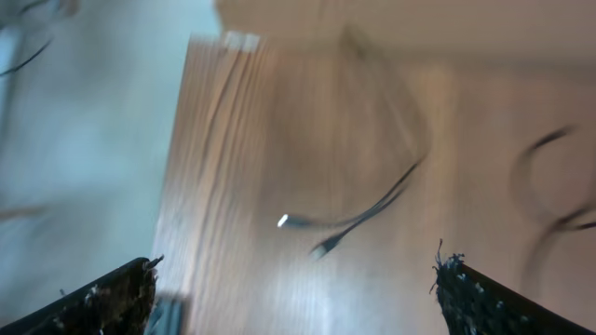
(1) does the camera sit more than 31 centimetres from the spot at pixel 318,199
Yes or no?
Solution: Yes.
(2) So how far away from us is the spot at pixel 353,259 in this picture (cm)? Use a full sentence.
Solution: The distance from the camera to the spot at pixel 353,259 is 43.5 centimetres.
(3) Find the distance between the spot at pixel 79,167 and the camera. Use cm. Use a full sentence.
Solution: The distance between the lens and the spot at pixel 79,167 is 102.1 centimetres.
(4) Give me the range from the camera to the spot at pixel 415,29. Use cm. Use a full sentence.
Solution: The depth at the spot at pixel 415,29 is 42.8 centimetres.
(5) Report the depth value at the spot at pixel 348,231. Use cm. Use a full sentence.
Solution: The estimated depth of the spot at pixel 348,231 from the camera is 44.2 centimetres.
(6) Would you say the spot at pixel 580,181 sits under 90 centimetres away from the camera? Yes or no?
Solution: Yes.
